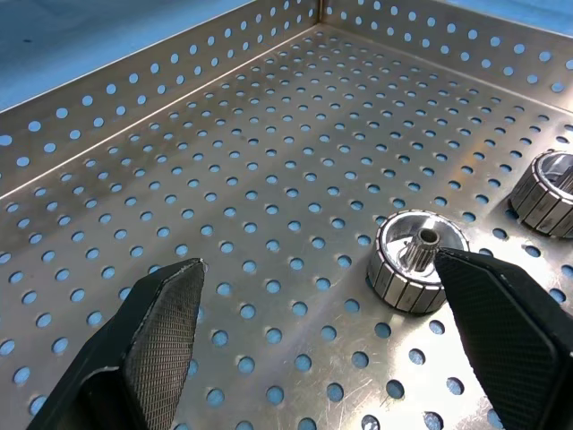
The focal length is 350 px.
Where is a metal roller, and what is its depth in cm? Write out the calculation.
Position in the image: (403, 275)
Edge pixels: (392, 307), (434, 213)
Span in the image = √((434 − 392)² + (307 − 213)²) = 103 px
True span ≈ 4.5 cm
Distance = focal length × true span ÷ span in the image = 350 × 4.5 ÷ 103 = 15.3 cm
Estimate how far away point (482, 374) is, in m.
0.078
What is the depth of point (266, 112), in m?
0.240
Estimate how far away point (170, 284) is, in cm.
8.0
